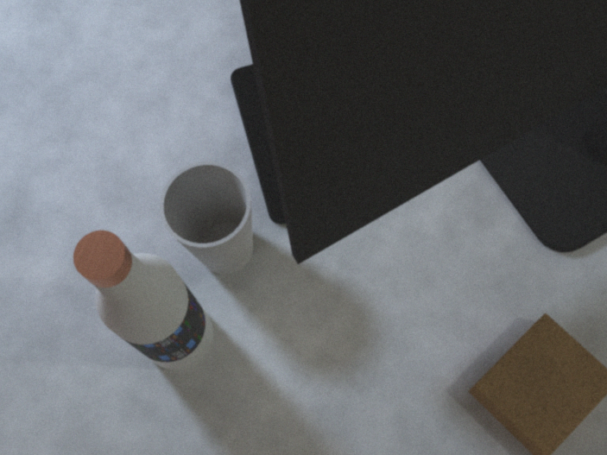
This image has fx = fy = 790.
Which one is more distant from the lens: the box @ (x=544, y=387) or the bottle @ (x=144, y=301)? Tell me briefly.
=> It would be the box.
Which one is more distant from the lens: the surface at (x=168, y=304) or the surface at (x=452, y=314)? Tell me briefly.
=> It would be the surface at (x=452, y=314).
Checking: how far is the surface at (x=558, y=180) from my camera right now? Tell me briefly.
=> It's roughly 0.687m from the lens.
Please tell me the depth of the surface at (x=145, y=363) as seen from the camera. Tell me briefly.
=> 0.662m or so.
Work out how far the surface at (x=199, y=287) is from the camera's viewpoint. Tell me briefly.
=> Maybe 0.682m.
